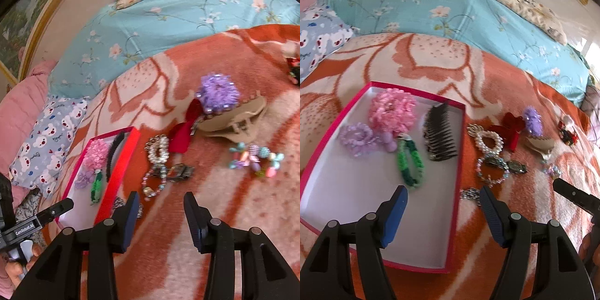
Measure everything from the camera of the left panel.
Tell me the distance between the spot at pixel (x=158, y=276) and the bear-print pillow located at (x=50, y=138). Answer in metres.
0.669m.
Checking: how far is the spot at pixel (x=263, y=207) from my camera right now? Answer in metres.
0.094m.
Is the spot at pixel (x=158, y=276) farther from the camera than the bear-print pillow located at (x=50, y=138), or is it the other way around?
The bear-print pillow located at (x=50, y=138).
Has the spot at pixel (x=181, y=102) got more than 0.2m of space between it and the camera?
Yep.
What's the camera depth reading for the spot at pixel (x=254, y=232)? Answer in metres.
0.055m.
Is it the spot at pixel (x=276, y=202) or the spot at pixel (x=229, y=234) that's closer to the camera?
The spot at pixel (x=229, y=234).
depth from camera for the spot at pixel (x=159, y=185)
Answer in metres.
0.215m.
